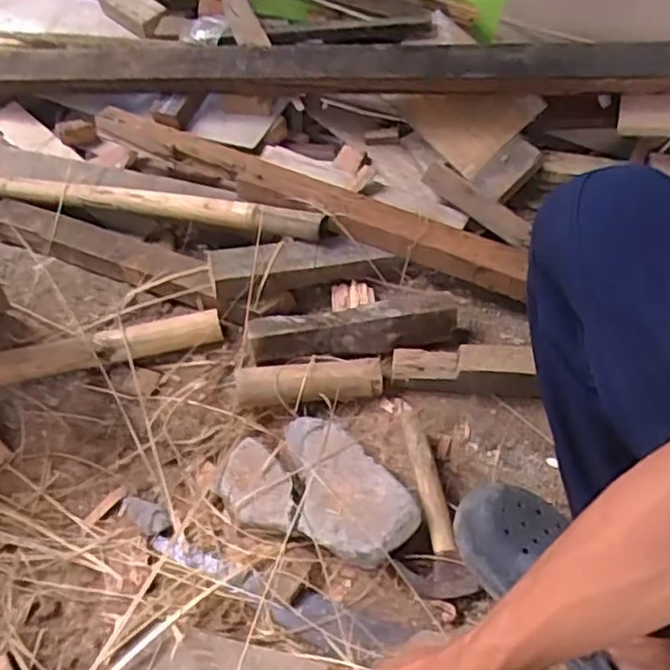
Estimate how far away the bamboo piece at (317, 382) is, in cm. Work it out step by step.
Edge pixels: (234, 389), (382, 378)
Real size ~ 19.0 cm
Apparent size = sqrt((382 - 234)**2 + (389 - 378)**2) = 148 px
Focal length ~ 680 px
Depth = focal length * real size / apparent size = 680 * 19.0 / 148 = 87.3 cm
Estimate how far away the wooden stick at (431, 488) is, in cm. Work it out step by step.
Edge pixels: (407, 406), (446, 552)
Real size ~ 17.7 cm
Apparent size = sqrt((446 - 407)**2 + (552 - 406)**2) = 151 px
Depth = focal length * real size / apparent size = 680 * 17.7 / 151 = 79.7 cm
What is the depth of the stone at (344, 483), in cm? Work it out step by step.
Edge pixels: (286, 427), (406, 541)
Real size ~ 18.8 cm
Apparent size = sqrt((406 - 286)**2 + (541 - 427)**2) = 166 px
Depth = focal length * real size / apparent size = 680 * 18.8 / 166 = 77.0 cm
